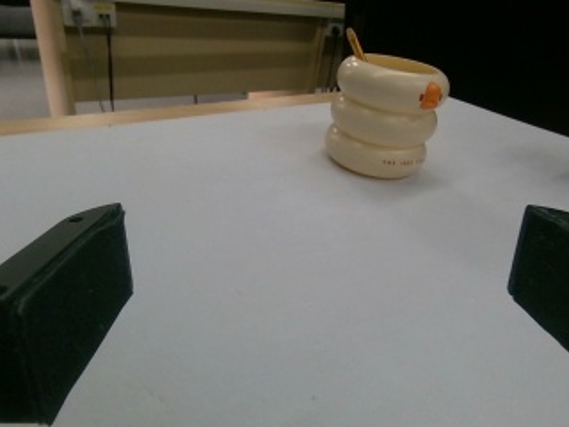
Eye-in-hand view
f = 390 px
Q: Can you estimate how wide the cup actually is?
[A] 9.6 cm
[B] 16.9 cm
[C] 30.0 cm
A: A
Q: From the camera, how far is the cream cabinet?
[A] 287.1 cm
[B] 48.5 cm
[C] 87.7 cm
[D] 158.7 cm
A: D
